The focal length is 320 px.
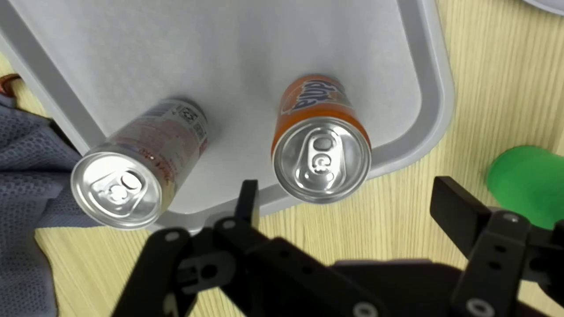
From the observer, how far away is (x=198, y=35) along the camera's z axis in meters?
0.248

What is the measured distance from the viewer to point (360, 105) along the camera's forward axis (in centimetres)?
26.8

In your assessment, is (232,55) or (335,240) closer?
(232,55)

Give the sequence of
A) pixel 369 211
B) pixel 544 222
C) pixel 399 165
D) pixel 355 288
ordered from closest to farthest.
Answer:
pixel 355 288, pixel 544 222, pixel 399 165, pixel 369 211

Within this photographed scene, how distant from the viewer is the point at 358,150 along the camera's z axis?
17.0 centimetres

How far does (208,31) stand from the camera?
247 millimetres

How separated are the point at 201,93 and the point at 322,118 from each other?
0.139 meters

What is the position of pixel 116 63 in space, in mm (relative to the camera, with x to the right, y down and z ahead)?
(-136, -74, 260)

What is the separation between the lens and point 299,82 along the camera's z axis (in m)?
0.242

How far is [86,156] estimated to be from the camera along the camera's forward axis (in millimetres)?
180

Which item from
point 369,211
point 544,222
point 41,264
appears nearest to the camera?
point 544,222

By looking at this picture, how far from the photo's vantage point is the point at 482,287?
74 mm

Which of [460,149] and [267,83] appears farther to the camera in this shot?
[460,149]

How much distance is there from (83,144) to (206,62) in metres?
0.129

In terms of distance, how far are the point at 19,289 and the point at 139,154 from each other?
0.300 meters

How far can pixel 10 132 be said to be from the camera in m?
0.285

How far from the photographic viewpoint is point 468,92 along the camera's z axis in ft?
0.862

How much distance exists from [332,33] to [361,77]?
0.136 feet

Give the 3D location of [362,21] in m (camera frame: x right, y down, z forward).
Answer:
(0.058, -0.099, 0.240)

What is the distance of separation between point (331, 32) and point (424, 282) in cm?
20.3

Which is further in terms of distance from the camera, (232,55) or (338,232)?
(338,232)

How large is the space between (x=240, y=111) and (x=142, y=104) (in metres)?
0.083

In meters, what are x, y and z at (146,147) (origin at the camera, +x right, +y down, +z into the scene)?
(-0.082, -0.004, 0.190)
